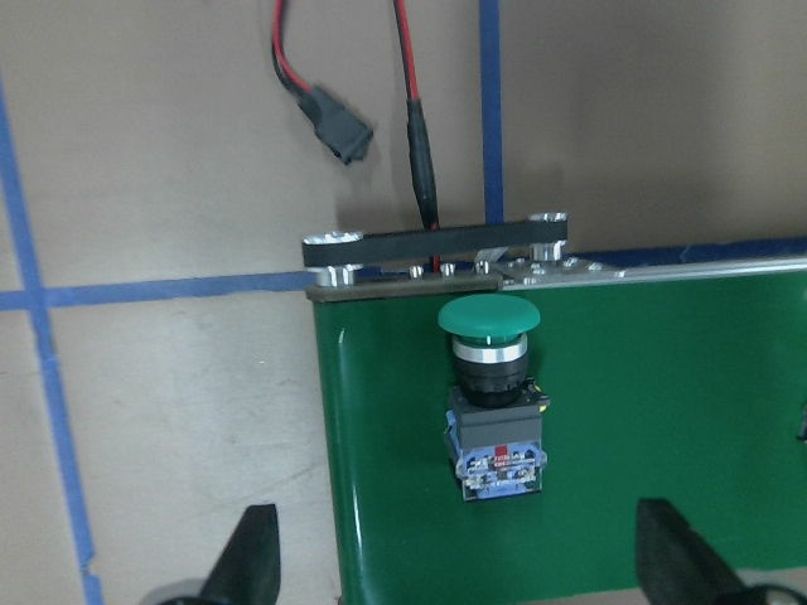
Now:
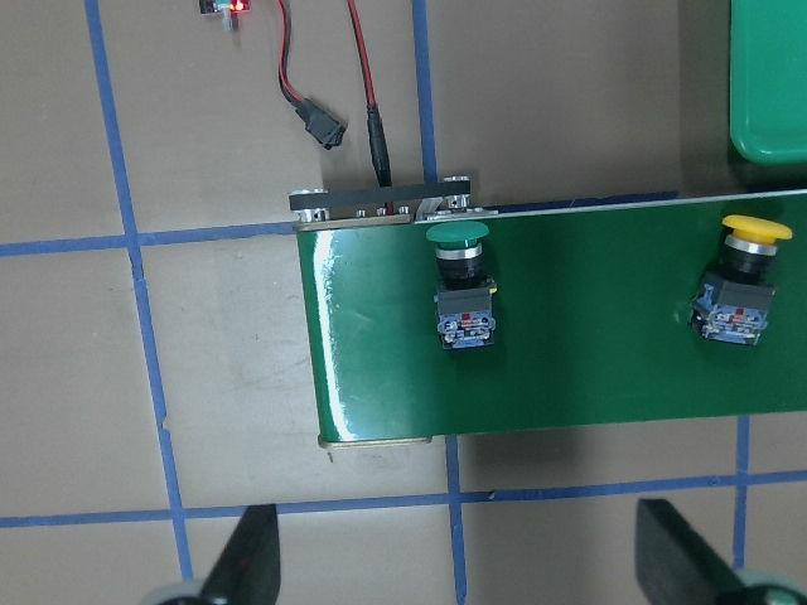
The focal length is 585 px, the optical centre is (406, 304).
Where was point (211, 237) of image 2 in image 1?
[162, 294]
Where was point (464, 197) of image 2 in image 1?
[558, 245]
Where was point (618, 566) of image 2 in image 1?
out of view
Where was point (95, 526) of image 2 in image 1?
out of view
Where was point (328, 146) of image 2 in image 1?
[347, 161]
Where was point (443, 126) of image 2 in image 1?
[517, 134]
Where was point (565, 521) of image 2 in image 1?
out of view
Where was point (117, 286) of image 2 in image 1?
[13, 369]
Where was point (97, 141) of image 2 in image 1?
out of view
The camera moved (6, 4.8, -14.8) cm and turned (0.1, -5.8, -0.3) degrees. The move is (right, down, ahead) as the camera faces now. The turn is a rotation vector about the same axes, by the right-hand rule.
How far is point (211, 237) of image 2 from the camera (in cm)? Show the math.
In image 1: (162, 294)
Lens distortion: small
Corrected for the turn = (162, 294) rotated by (-0.1, 5.8, 0.3) degrees = (229, 294)
Parallax in y = 294 - 237 = 57 px
Pixels from centre = 294 - 304 = -10 px
Depth = (focal length · move down - pixels from centre · move ahead) / parallax = (585 · 4.8 - (-10) · (-14.8)) / 57 = (2808 - 148) / 57 = 2660 / 57 = 46.7 cm
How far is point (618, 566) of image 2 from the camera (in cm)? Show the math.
In image 1: out of view, so can't triangulate
Estimated depth ≈ 50.9 cm
